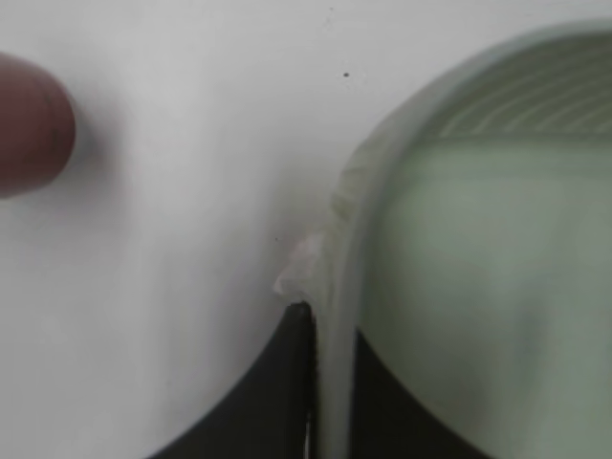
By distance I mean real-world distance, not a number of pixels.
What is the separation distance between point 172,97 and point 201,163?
27mm

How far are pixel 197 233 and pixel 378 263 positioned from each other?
0.240ft

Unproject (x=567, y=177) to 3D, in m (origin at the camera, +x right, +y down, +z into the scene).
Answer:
(0.097, -0.014, 0.177)

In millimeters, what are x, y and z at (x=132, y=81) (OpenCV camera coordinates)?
(-65, -49, 177)

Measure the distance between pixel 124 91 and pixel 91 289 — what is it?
0.077 metres

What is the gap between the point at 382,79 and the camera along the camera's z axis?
0.613ft

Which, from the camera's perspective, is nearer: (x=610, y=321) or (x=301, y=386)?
(x=301, y=386)

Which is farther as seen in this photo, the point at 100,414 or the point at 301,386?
the point at 100,414

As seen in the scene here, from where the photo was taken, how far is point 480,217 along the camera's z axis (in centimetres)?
17.4

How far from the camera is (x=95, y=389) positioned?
19.2 cm

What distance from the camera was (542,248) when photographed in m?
0.177

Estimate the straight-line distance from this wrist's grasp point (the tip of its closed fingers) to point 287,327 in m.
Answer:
0.020

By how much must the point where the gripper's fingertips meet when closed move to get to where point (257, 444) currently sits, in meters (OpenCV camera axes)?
(-0.009, -0.001, -0.056)

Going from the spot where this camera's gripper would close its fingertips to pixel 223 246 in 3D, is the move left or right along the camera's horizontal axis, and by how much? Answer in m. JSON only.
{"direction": "left", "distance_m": 0.036}

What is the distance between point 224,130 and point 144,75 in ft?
0.115

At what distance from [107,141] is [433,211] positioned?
4.92 inches

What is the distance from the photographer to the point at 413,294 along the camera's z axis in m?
0.173

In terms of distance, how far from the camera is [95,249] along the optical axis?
0.184 m

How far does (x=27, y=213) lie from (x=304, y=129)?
11.0cm

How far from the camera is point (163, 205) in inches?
7.32

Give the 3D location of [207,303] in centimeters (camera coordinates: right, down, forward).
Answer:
(-4.1, 3.7, 19.4)

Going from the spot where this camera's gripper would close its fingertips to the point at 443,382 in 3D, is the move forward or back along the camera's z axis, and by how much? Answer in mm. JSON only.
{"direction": "forward", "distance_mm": 56}

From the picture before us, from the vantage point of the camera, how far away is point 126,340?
19.0 centimetres

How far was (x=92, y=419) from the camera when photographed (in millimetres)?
194

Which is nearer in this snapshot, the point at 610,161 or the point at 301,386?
the point at 301,386
